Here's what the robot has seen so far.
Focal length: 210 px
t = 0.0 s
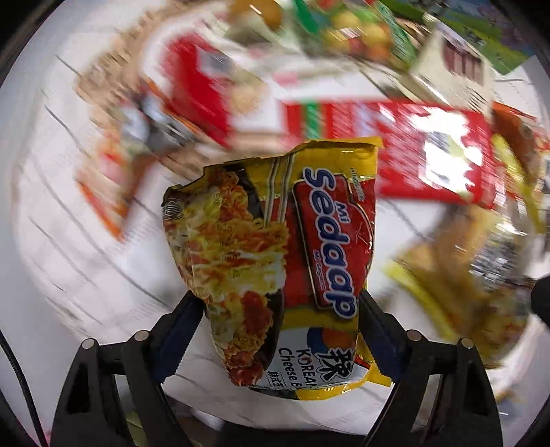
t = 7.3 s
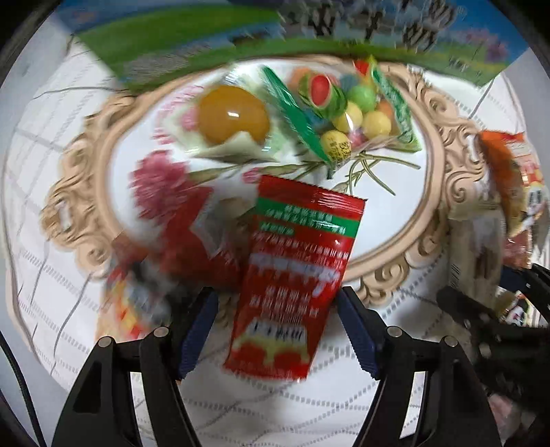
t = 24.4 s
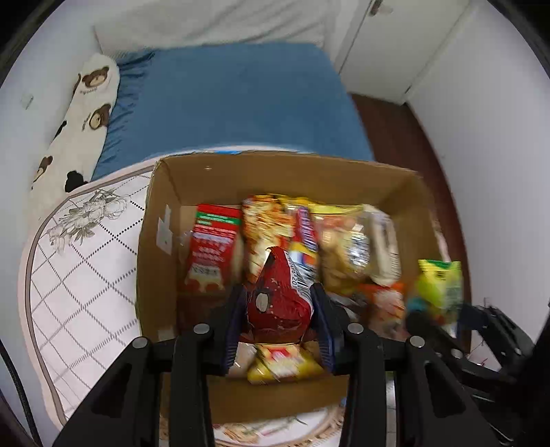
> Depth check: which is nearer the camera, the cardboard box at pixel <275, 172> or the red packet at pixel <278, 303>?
The red packet
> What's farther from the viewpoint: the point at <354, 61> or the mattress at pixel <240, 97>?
The point at <354, 61>
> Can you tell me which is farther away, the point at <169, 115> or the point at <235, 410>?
The point at <169, 115>
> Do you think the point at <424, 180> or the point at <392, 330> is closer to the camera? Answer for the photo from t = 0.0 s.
The point at <392, 330>
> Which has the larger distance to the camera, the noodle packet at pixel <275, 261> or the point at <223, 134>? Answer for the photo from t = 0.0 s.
The point at <223, 134>
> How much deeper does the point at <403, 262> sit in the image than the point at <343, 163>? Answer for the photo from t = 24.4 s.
5.7 cm
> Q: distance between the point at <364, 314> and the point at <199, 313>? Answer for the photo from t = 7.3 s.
7.4 cm
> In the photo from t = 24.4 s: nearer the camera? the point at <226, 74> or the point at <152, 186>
The point at <152, 186>
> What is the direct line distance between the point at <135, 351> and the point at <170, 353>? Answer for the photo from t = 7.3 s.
1.7 cm
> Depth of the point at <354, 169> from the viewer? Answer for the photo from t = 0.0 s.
8.7 cm
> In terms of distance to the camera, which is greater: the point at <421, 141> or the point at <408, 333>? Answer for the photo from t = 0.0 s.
The point at <421, 141>
